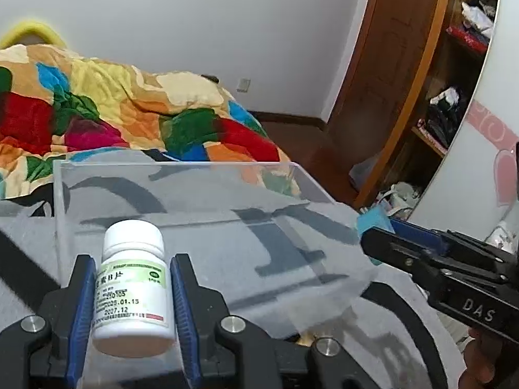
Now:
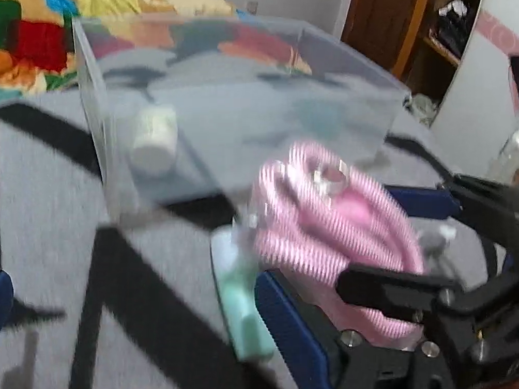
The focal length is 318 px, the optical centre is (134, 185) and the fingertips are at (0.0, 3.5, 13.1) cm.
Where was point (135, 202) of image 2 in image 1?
[97, 377]
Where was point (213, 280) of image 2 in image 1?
out of view
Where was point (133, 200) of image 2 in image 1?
[95, 374]
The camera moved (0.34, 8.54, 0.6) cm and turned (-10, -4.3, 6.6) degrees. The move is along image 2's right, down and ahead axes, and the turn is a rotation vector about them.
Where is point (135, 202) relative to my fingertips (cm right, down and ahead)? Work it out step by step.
In image 1: (97, 377)
Lens distortion: too large to triangulate
Estimated depth ≈ 18.9 cm
Right of the camera = (x − centre x) × depth ÷ focal length = (135 − 134) × 18.9 ÷ 318 = 0.1 cm
Down from the camera = (y − centre y) × depth ÷ focal length = (202 − 185) × 18.9 ÷ 318 = 1.0 cm
From the fingertips = (right, down, depth) − fingertips = (0.1, 1.0, 18.9) − (0.0, 3.5, 13.1) = (0.1, -2.5, 5.8) cm
Would the fingertips close on that exact spot? no
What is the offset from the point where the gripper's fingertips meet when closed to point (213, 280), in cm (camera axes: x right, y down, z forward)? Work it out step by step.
In image 1: out of view, so can't triangulate
Estimated depth ≈ 15.9 cm
Right of the camera ≈ 4.2 cm
Down from the camera ≈ 5.0 cm
From the fingertips = (right, down, depth) − fingertips = (4.2, 5.0, 15.9) − (0.0, 3.5, 13.1) = (4.2, 1.5, 2.8) cm
Would the fingertips close on that exact spot? no
